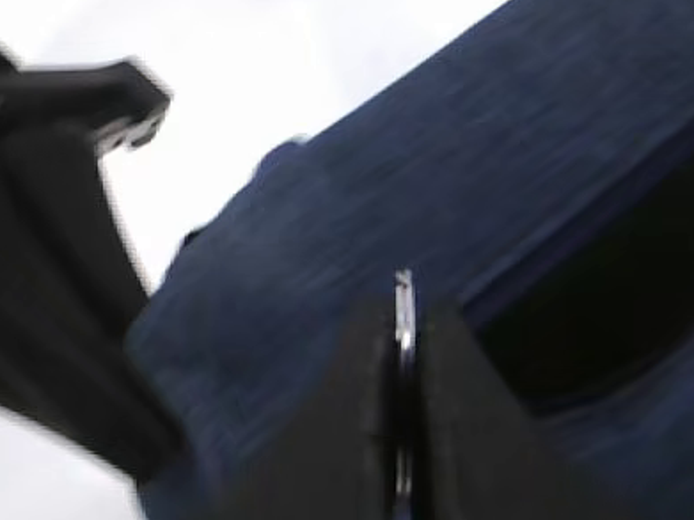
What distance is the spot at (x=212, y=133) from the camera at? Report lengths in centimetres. About 49.4 centimetres
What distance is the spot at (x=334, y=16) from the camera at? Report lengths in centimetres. About 52.3 centimetres
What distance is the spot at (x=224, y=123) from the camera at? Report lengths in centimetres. About 49.6 centimetres
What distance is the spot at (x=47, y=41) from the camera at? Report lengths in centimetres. About 59.3 centimetres
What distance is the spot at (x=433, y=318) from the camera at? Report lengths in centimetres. About 10.9 centimetres
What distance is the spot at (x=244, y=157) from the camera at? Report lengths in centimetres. About 47.5 centimetres
